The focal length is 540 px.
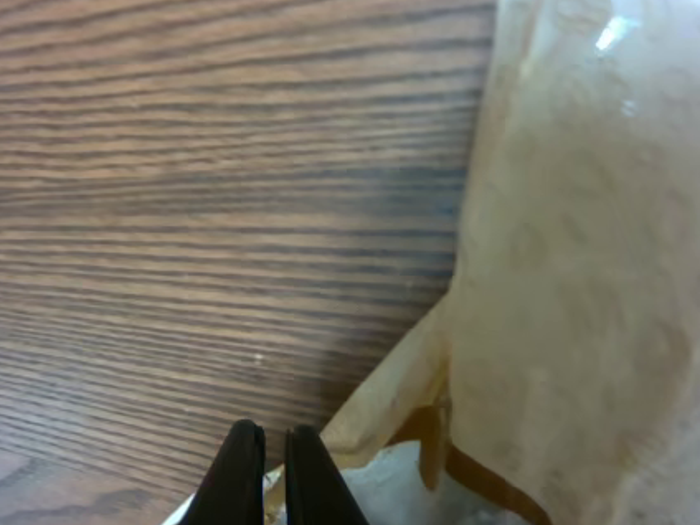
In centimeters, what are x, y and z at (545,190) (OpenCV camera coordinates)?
(3.6, -1.3, 10.3)

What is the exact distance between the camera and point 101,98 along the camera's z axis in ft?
0.449

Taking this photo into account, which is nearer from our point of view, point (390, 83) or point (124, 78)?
point (390, 83)

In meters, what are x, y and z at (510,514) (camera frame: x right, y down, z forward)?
(0.033, 0.052, 0.115)

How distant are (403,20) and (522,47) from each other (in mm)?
24

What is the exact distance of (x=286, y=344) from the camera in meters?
0.129

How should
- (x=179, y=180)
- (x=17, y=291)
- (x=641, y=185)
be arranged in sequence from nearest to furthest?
1. (x=641, y=185)
2. (x=179, y=180)
3. (x=17, y=291)

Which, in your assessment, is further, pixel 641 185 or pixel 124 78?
pixel 124 78

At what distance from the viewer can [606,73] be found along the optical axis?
0.319 feet

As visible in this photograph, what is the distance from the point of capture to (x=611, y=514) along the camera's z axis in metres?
0.108

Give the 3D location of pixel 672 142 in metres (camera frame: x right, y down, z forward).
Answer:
(0.054, -0.020, 0.096)

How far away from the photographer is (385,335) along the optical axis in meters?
0.121

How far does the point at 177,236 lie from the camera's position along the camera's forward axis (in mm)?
135

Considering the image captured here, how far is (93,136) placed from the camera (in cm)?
14.0

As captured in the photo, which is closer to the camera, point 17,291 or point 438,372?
point 438,372

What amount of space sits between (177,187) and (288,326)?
0.045 m

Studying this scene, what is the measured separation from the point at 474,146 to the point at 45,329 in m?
0.137

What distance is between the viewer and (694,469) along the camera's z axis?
0.336 feet

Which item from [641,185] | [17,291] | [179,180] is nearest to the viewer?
[641,185]

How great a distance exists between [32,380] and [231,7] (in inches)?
5.16

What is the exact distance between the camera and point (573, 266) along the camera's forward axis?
0.339 feet

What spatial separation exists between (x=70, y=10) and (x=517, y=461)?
156mm

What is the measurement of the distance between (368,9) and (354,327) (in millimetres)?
68
